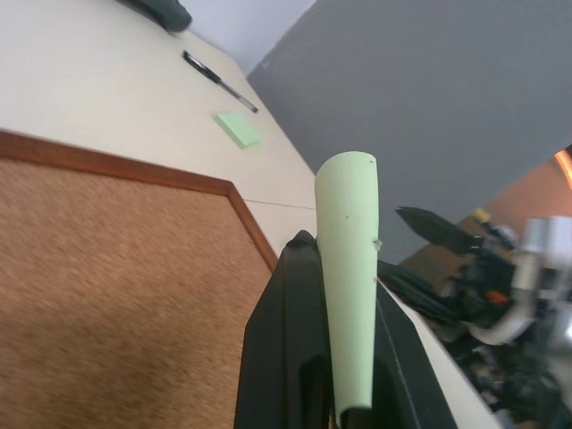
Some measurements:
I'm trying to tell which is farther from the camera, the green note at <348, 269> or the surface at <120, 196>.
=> The surface at <120, 196> is more distant.
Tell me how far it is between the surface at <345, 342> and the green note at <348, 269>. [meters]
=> They're about 0.013 meters apart.
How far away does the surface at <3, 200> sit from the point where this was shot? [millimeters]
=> About 142 millimeters from the camera.
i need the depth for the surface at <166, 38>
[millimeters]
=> The depth is 491 millimeters.
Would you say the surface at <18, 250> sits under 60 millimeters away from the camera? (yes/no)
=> no
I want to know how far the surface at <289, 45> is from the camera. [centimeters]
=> The camera is 76.4 centimeters from the surface at <289, 45>.
